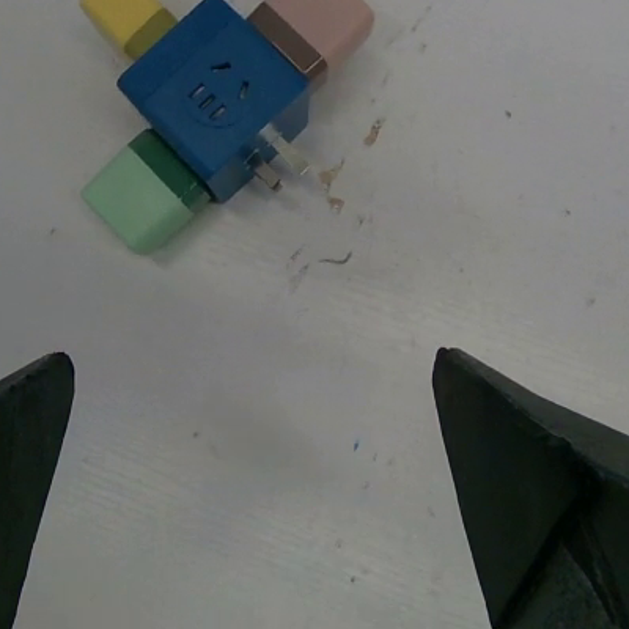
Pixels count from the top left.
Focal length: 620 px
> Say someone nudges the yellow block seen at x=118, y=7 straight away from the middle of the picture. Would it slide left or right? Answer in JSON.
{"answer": "left"}
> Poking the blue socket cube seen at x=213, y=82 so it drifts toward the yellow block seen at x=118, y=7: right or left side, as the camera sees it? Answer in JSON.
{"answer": "right"}
